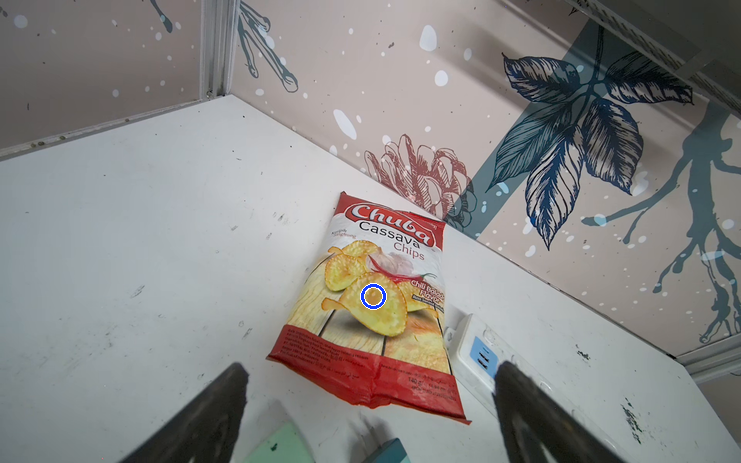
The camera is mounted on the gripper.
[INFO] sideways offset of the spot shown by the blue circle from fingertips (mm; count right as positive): 7
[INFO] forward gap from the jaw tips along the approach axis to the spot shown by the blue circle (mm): 153
